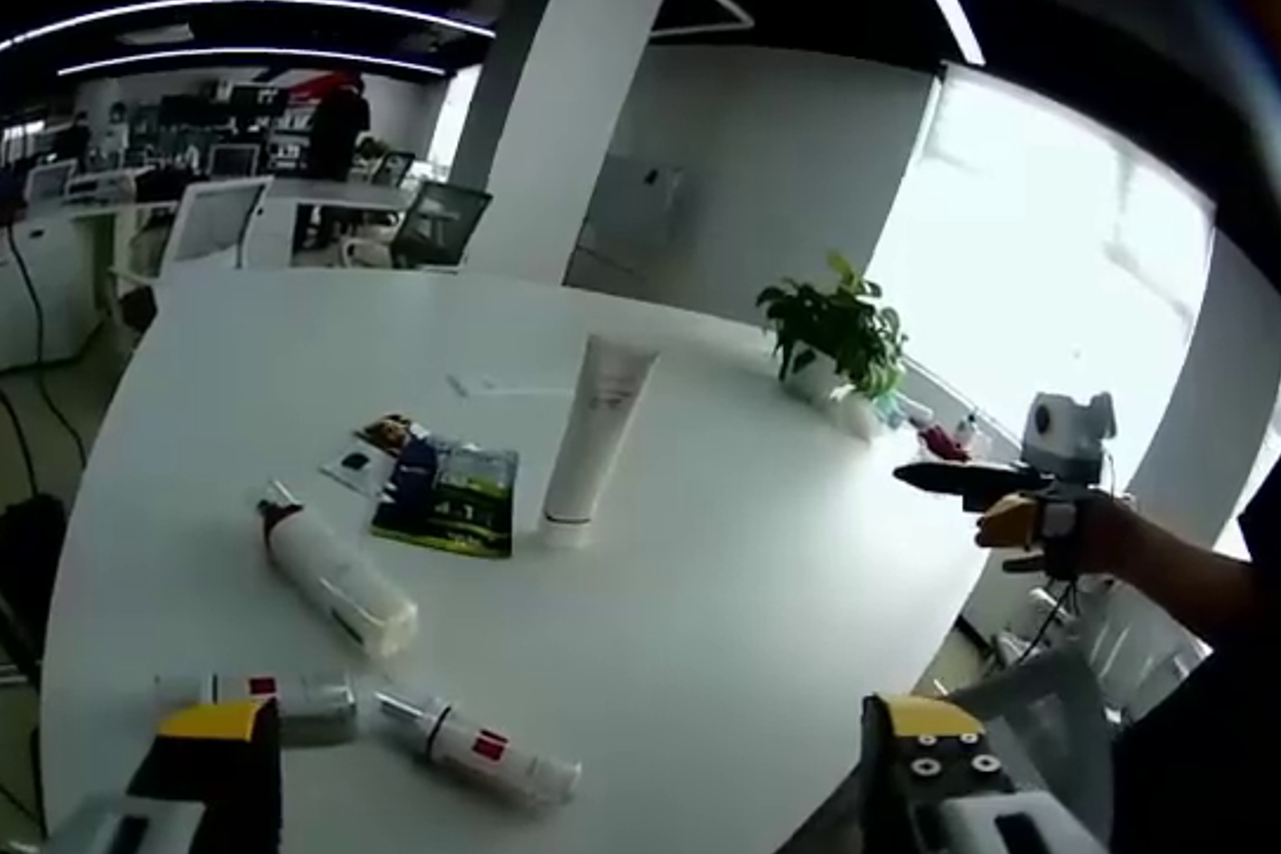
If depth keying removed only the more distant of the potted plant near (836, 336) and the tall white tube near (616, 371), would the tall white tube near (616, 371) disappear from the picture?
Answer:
no
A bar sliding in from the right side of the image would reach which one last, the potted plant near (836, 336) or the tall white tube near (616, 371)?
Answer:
the tall white tube
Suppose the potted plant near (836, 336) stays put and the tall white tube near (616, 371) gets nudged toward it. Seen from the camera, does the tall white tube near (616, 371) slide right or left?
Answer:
right
